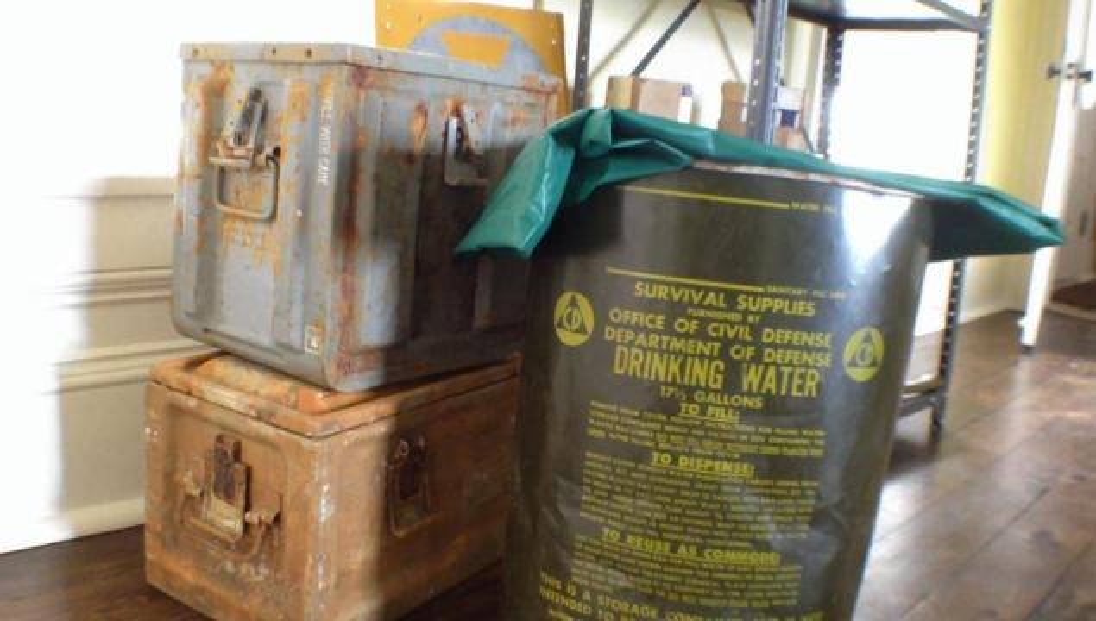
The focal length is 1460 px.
How distant is the metal box lid @ (x=363, y=61) from the cardboard box on shelf @ (x=782, y=112) in m?

1.40 metres

How distant is the crate latch @ (x=245, y=156) from the green plastic liner @ (x=675, y=145) in m?

0.50 metres

Which one is deeper in the image, the crate latch @ (x=245, y=156) or the cardboard box on shelf @ (x=782, y=112)?

the cardboard box on shelf

I'm curious how wide the rusty metal box @ (x=346, y=209) is. Report lengths in m.

0.38 metres

